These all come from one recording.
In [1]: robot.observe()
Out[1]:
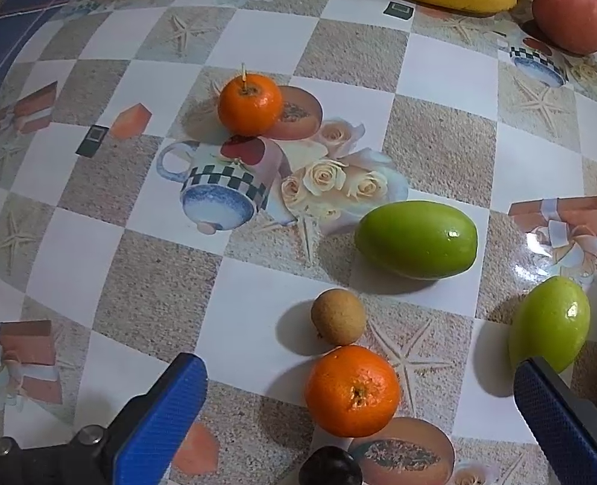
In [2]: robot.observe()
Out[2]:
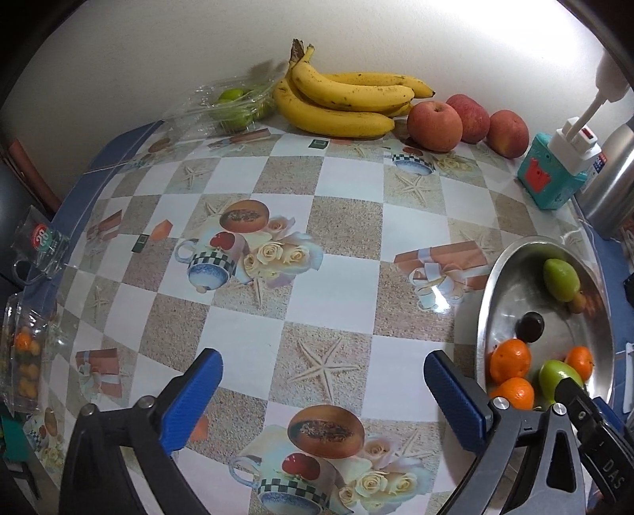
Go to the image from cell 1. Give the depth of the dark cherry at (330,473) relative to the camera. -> about 13.7 centimeters
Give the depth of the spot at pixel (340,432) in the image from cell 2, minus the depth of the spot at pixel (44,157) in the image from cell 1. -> -8.4 centimeters
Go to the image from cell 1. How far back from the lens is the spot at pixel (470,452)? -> about 14.9 centimeters
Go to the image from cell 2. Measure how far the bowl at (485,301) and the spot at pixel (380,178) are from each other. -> about 16.2 centimeters
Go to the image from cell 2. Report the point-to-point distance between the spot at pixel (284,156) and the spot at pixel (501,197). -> about 27.0 centimeters
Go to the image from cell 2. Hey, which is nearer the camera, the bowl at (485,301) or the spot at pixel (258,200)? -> the bowl at (485,301)
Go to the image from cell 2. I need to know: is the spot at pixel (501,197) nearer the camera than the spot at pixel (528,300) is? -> no
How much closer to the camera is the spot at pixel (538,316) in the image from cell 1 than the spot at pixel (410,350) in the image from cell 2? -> 2.9 centimeters
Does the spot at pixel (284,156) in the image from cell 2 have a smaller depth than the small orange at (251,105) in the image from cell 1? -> no
